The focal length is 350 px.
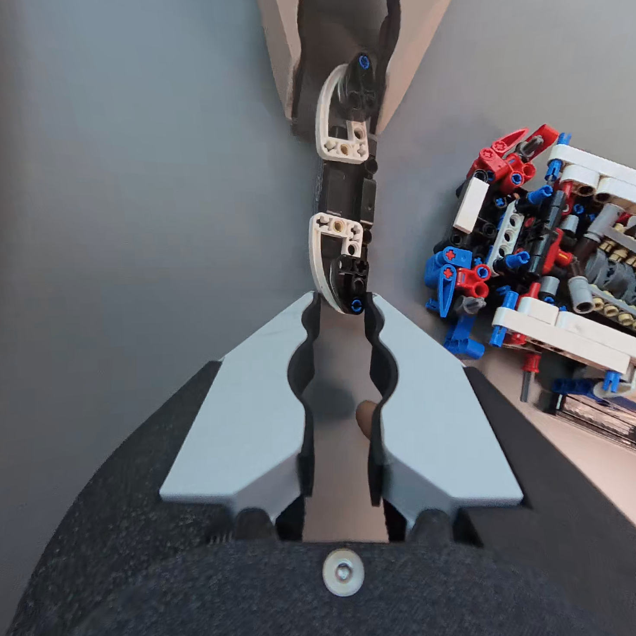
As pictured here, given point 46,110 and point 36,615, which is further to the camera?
point 46,110

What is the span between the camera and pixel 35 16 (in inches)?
6.21

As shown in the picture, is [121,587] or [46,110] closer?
[121,587]

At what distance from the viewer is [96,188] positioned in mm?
153

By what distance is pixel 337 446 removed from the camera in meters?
0.154

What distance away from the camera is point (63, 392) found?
0.143m

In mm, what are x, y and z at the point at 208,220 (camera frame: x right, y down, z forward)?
(-46, -42, 158)

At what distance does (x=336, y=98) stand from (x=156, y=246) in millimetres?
98

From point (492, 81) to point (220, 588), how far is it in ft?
0.792

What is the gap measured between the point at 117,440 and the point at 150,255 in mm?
76

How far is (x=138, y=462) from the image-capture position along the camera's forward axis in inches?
2.80

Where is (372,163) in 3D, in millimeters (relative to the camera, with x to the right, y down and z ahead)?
(26, -69, 157)

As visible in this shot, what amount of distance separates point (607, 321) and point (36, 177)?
25.4 cm

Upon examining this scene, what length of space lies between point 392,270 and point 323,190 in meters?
0.049

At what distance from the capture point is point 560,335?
0.434ft

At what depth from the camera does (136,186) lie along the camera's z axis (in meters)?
0.155

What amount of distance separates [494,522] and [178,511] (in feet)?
0.179

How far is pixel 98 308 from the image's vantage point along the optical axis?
0.148 metres

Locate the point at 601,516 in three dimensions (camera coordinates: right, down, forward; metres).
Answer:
(0.049, 0.034, 0.055)

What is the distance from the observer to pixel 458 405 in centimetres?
7.9
